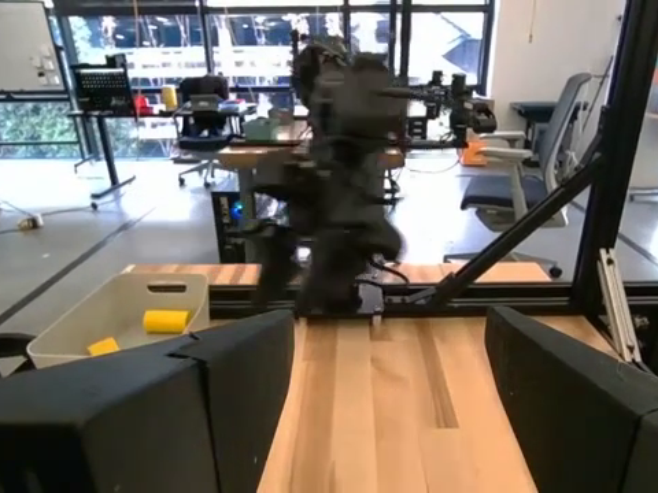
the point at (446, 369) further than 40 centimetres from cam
yep

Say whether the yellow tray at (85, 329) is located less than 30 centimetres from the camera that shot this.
nope

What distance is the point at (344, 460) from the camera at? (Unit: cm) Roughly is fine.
approx. 42 centimetres

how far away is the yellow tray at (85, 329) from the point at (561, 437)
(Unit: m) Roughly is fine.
approx. 0.60 metres

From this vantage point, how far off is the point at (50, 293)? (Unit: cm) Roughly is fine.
approx. 240 centimetres

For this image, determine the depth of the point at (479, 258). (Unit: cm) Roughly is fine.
approx. 62 centimetres

